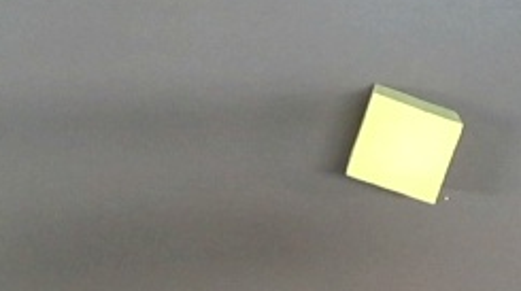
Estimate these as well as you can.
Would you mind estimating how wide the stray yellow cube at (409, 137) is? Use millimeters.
63 millimeters
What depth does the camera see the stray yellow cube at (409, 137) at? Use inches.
21 inches
